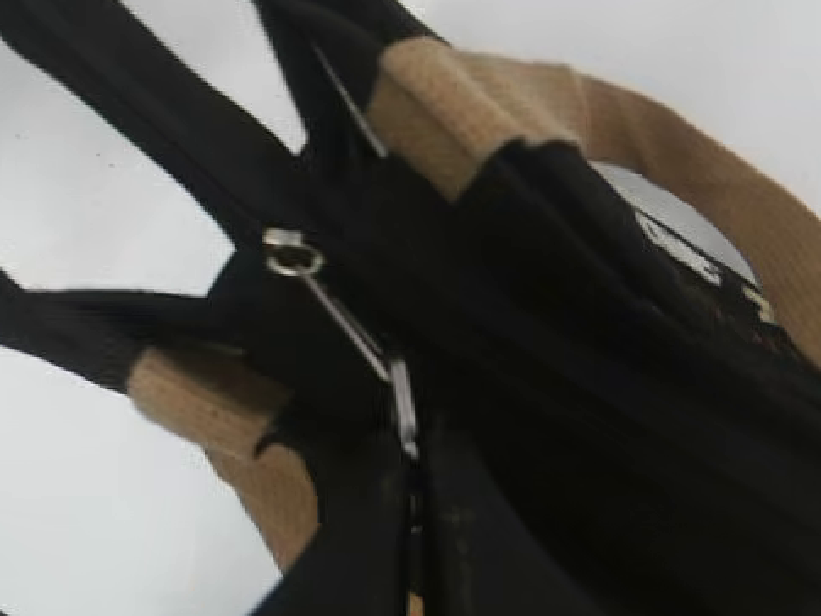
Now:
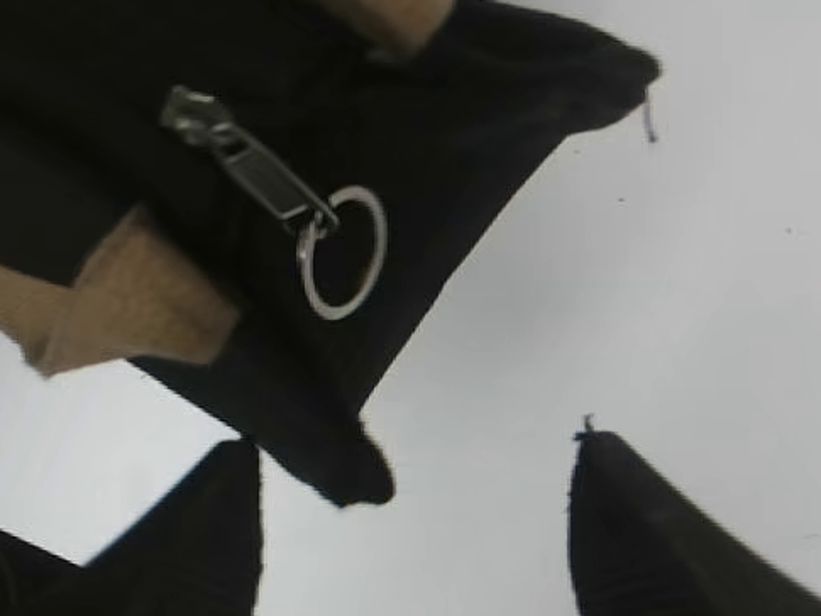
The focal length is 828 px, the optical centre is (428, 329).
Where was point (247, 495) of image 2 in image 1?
on the gripper
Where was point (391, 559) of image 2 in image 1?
out of view
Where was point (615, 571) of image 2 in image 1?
on the gripper
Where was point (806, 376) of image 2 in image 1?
out of view
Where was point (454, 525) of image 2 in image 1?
out of view
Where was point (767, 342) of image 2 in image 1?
out of view
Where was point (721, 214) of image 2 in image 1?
out of view
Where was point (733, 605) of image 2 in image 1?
on the gripper
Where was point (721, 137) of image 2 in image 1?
out of view
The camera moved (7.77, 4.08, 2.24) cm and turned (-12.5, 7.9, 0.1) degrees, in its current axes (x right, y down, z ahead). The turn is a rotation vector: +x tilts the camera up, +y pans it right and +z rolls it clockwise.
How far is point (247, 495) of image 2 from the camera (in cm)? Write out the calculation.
In image 1: it moves with the camera, so can't triangulate
Estimated depth ≈ 10.9 cm
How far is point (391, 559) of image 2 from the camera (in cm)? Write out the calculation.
In image 1: out of view, so can't triangulate
Estimated depth ≈ 34.2 cm
